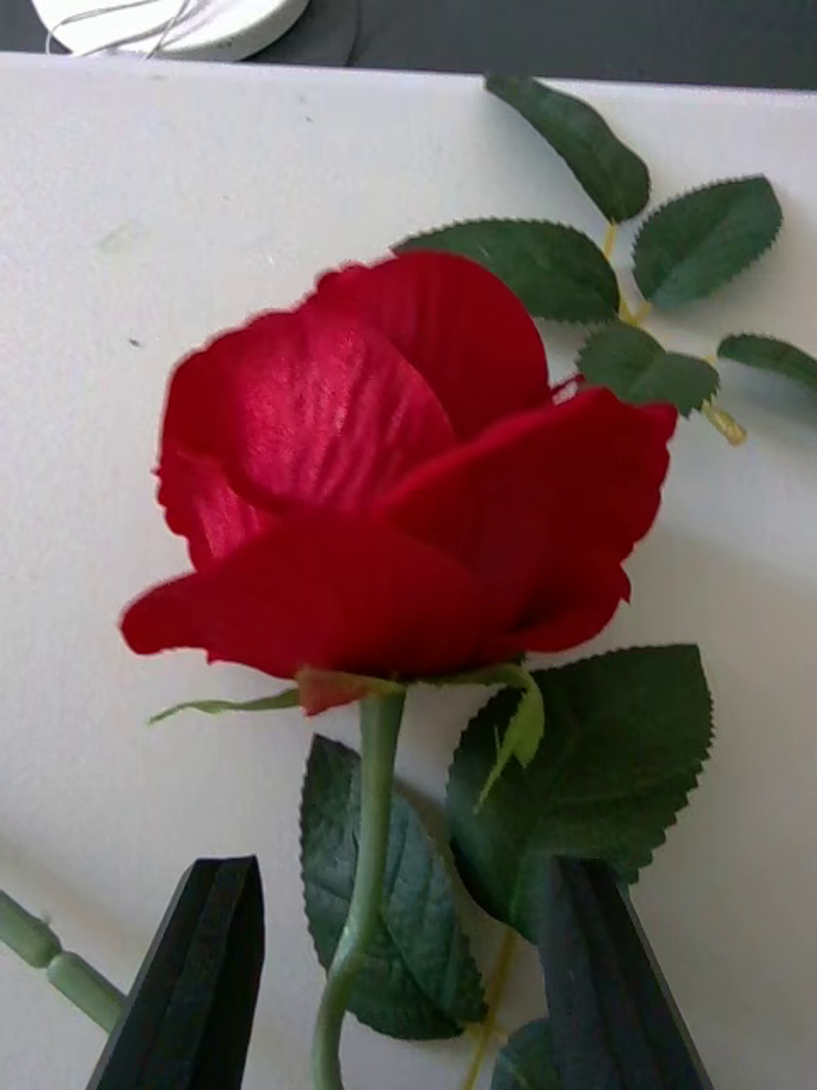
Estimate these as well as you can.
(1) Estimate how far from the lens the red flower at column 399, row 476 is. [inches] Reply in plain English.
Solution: From where the picture was taken, the red flower at column 399, row 476 is about 3 inches away.
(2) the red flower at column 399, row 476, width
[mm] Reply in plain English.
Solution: The true width of the red flower at column 399, row 476 is 78 millimeters.
